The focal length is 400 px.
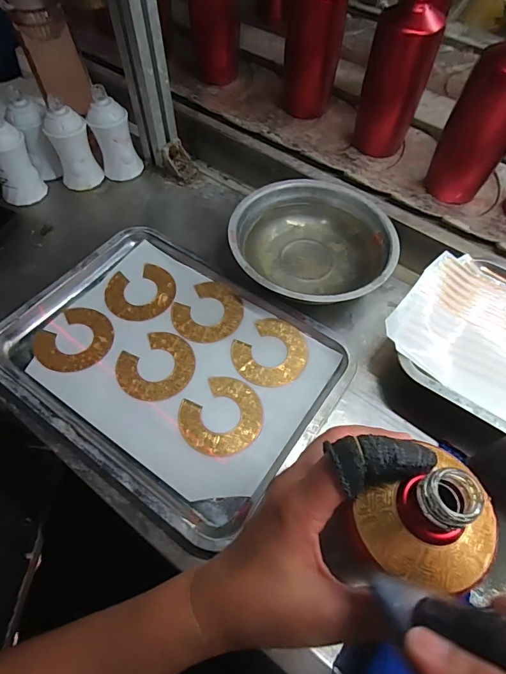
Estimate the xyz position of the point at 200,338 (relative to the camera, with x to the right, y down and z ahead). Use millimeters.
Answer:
(-60, 2, 463)

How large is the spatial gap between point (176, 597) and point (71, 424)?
20.7 cm

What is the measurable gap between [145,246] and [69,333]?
0.148 meters

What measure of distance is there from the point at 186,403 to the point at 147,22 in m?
0.450

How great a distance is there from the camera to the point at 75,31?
0.546 metres

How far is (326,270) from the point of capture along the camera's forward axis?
0.521 meters

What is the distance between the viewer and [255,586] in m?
0.215

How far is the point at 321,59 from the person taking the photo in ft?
1.958

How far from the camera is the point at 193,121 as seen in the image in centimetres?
64.7

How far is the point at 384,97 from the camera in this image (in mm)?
557

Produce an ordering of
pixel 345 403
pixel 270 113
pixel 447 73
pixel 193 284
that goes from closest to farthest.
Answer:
pixel 345 403 → pixel 193 284 → pixel 270 113 → pixel 447 73

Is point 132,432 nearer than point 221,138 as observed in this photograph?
Yes

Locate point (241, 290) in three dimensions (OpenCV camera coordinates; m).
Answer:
(-0.014, -0.057, 0.493)

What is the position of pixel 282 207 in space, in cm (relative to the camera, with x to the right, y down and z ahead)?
(4.0, -17.3, 54.0)

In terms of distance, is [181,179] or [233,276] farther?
[181,179]

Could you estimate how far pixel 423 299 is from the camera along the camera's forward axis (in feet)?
1.415

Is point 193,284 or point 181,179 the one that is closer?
point 193,284

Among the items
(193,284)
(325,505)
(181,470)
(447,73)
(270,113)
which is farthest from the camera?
(447,73)

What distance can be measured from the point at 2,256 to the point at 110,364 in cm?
22.9

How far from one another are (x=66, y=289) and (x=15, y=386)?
5.17 inches

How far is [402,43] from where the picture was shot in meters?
0.513

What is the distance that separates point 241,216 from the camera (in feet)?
1.655
